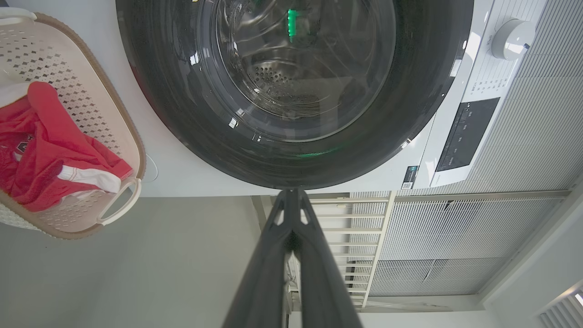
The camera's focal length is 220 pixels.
Q1. Distance of the surface at (273, 152) from the lens?
A1. 469 millimetres

Q2. What's the depth to the surface at (403, 252)?
A2. 2113 millimetres

Q3. Could you check which is nearer to the camera, the surface at (516, 291) or the surface at (165, 206)?
A3. the surface at (165, 206)

Q4. Between the surface at (389, 166) and the surface at (512, 274), which is further from where the shot was taken?
A4. the surface at (512, 274)

Q5. What distance separates the surface at (132, 79) from the camera?
A5. 394 millimetres

